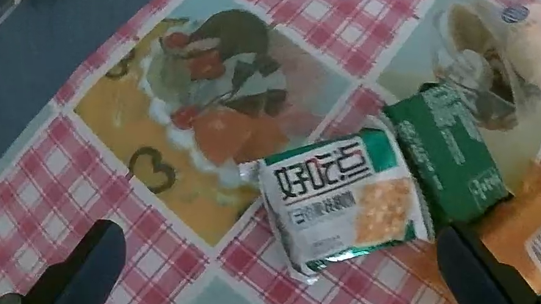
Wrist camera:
[INFO] the small packet seen at column 342, row 198 est. width: 67 mm
[INFO] the small packet seen at column 342, row 198 distance to camera: 158 mm
